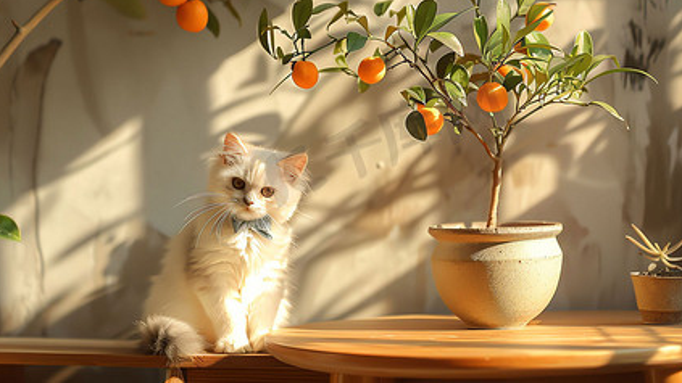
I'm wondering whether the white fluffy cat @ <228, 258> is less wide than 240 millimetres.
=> yes
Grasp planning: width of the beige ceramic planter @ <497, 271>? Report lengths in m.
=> 0.170
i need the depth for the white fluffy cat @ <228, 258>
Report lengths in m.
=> 1.612
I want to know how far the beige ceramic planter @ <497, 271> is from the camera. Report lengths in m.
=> 1.533
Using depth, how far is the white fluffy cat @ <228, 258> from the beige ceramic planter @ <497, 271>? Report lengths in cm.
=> 38.0
